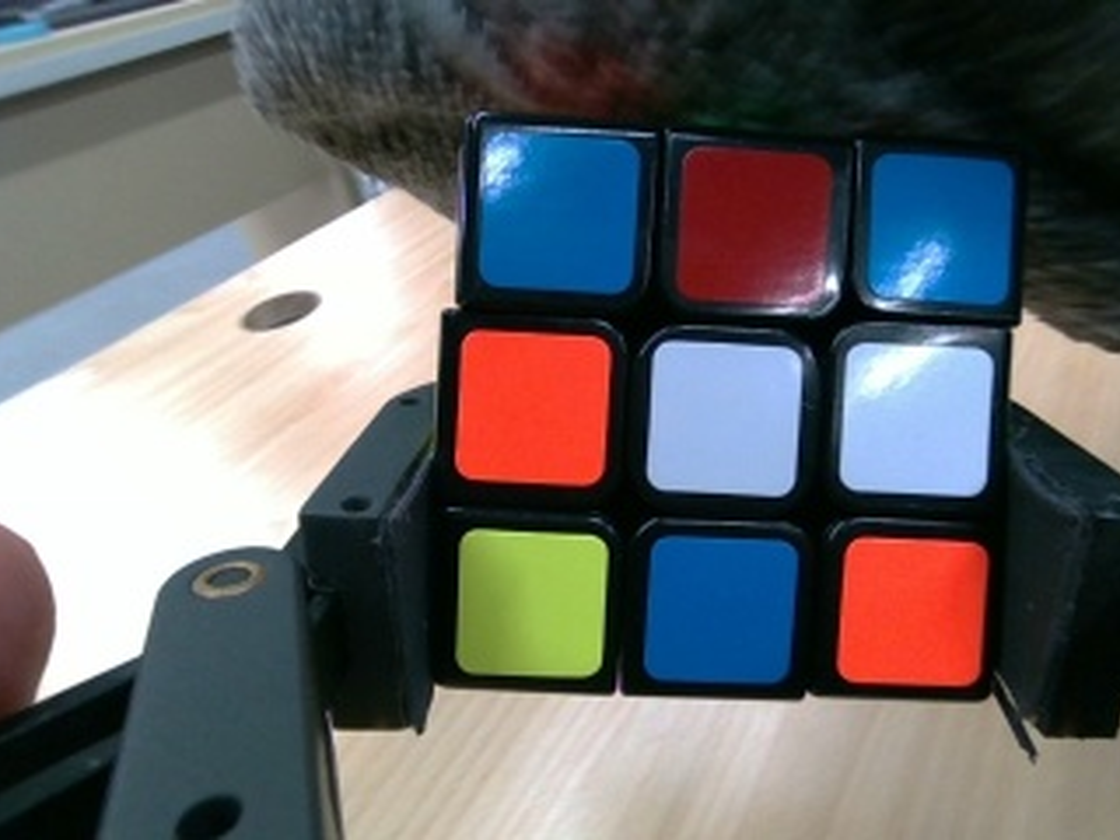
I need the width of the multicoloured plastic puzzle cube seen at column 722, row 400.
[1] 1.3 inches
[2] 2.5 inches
[2] 2.5 inches
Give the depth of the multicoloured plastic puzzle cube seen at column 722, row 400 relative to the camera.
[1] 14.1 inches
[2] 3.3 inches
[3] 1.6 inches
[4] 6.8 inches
[2] 3.3 inches
